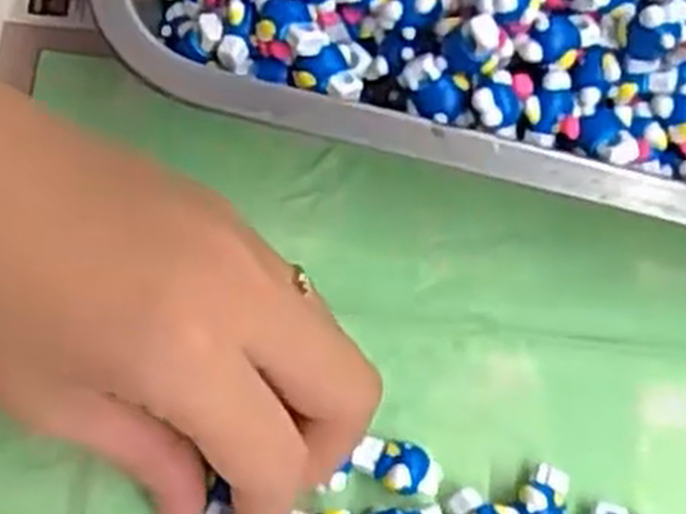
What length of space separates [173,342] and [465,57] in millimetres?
119

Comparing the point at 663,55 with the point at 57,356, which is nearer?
the point at 57,356

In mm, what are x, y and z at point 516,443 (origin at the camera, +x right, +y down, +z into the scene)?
(46, 50, 290)

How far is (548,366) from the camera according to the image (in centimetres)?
29.7

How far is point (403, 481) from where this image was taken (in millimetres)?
272

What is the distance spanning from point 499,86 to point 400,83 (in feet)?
0.09

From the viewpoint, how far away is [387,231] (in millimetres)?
304

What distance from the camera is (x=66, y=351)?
0.21 meters

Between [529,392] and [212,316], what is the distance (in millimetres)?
117

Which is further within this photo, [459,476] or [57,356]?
[459,476]

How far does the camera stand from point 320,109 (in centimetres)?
26.3

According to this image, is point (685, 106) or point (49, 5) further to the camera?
point (49, 5)

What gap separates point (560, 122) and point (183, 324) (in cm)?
12.7

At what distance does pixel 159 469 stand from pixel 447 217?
4.38 inches

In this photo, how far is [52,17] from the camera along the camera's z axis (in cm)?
31.8

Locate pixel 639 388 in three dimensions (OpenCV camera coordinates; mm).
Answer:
(80, 36, 298)

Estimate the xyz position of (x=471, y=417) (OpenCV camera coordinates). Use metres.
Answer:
(0.034, 0.044, 0.291)

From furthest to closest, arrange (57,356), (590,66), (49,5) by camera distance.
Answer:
(49,5)
(590,66)
(57,356)

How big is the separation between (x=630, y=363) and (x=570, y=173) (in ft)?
0.21

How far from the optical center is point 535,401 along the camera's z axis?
0.29 metres

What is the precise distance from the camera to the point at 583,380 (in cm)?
29.7

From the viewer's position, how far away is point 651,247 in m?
0.31

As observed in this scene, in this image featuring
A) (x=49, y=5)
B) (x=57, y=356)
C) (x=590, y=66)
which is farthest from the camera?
(x=49, y=5)
